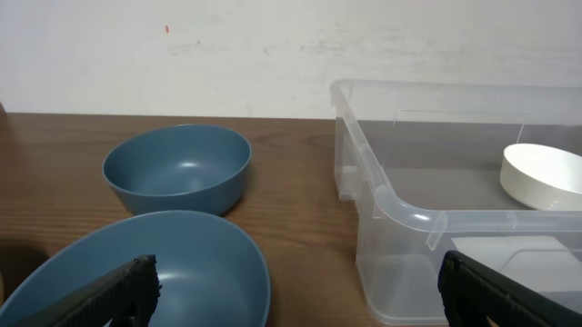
Question: In a selfie-style mirrored version of this photo, is the blue bowl at pixel (175, 169) on the left side?
Answer: No

Question: If the camera had to face away from the container at pixel (425, 134), which way would it rotate, left or right?
Answer: Left

